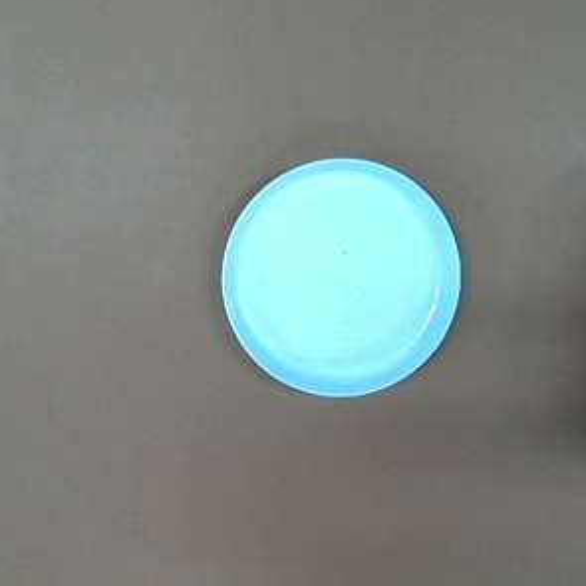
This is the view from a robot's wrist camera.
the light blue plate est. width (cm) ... 18.6
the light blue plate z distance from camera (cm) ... 61.3
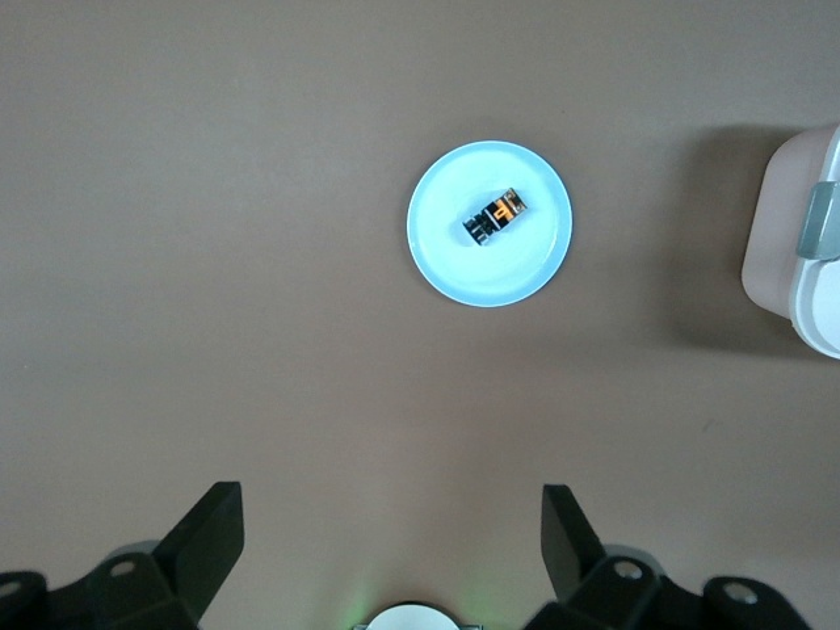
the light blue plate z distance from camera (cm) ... 60.1
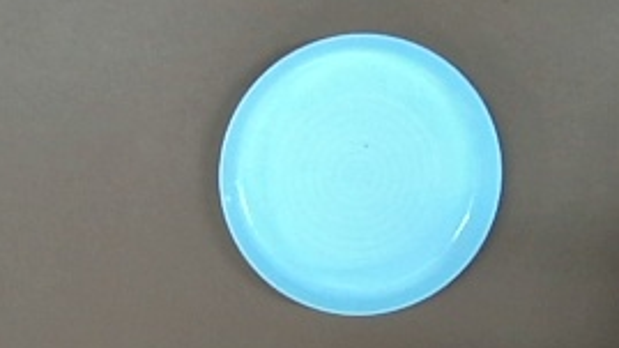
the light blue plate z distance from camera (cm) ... 60.3
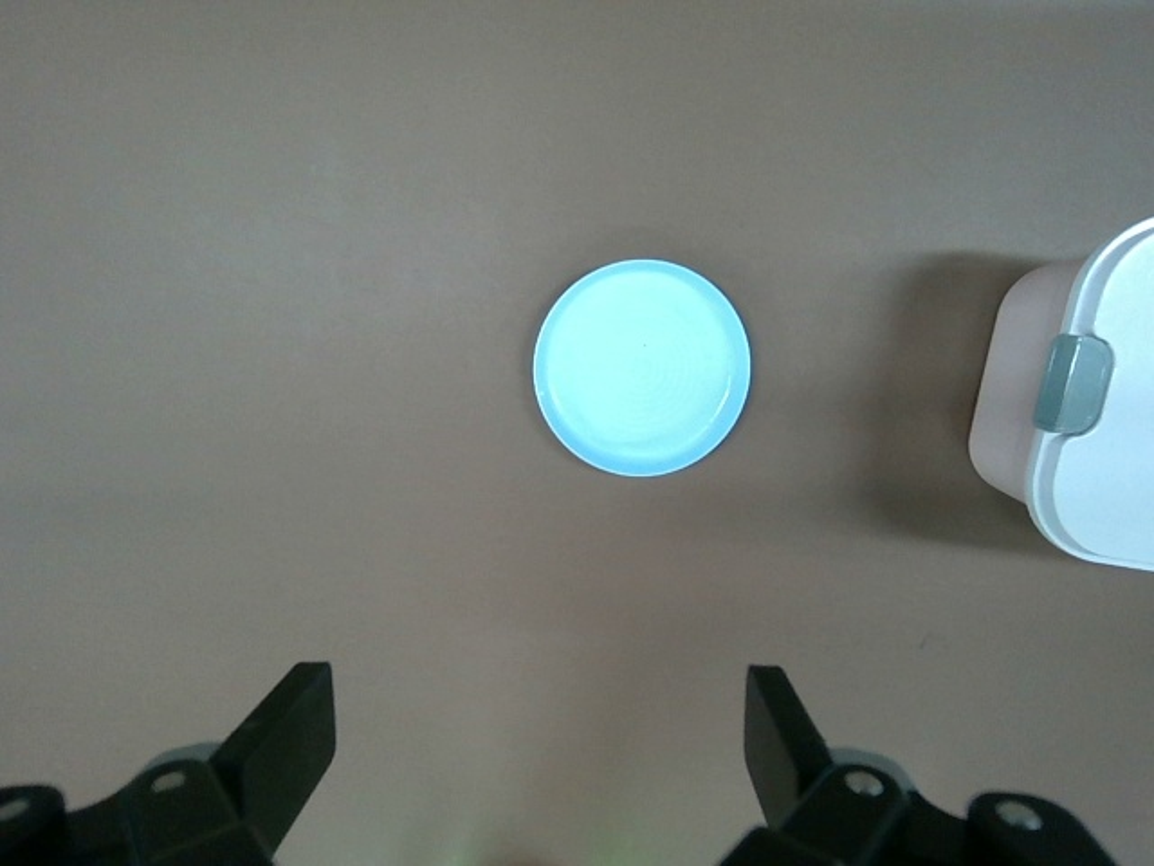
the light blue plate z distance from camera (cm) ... 61.1
